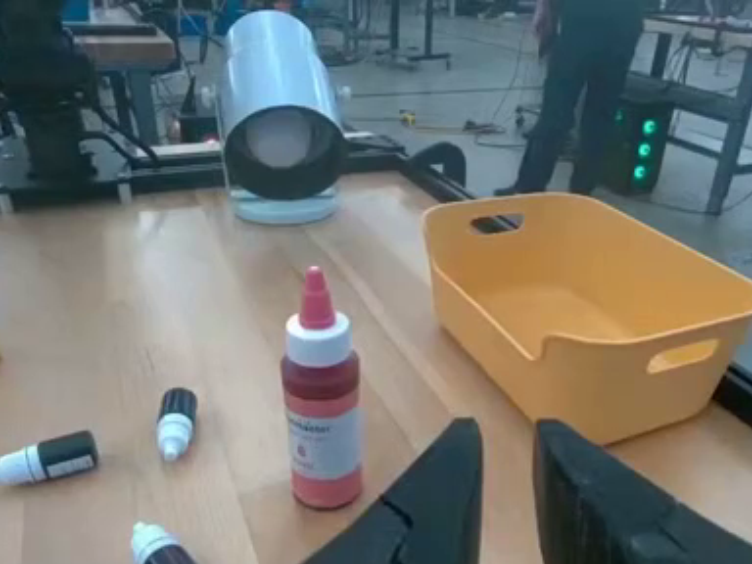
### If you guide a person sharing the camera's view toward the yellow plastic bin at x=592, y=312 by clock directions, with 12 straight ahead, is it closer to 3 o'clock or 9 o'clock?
3 o'clock

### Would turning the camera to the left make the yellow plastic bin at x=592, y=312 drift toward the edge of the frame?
yes

